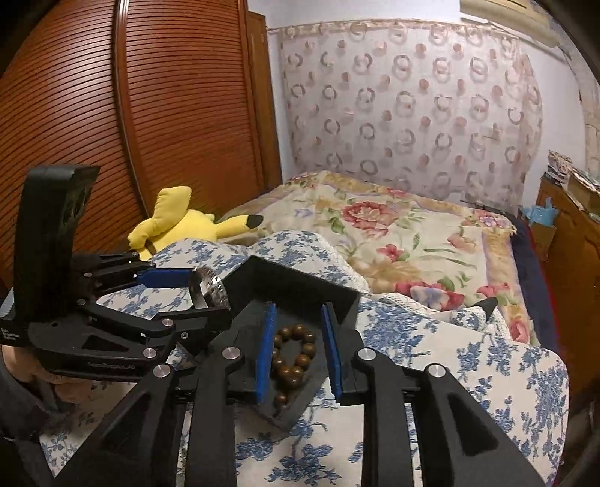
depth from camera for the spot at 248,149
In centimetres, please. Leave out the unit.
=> 116.8
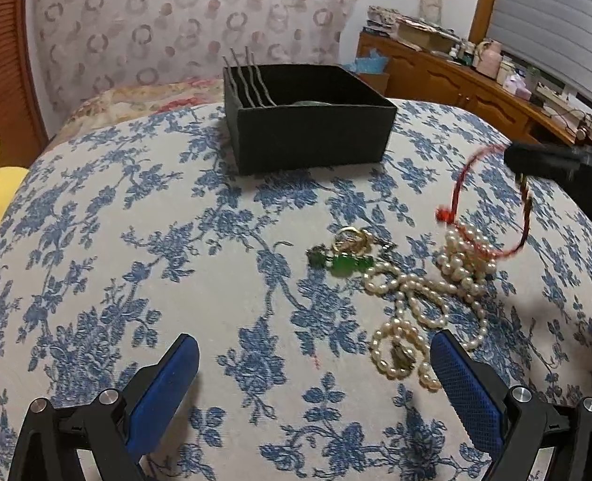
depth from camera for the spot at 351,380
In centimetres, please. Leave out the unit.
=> 12.2
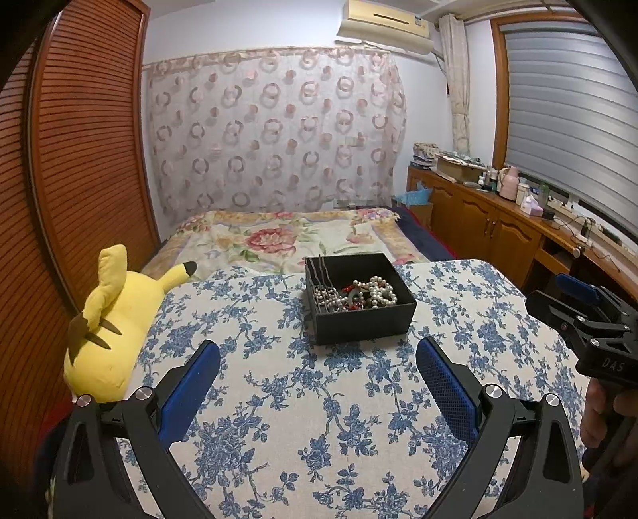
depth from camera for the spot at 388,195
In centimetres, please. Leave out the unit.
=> 224.5
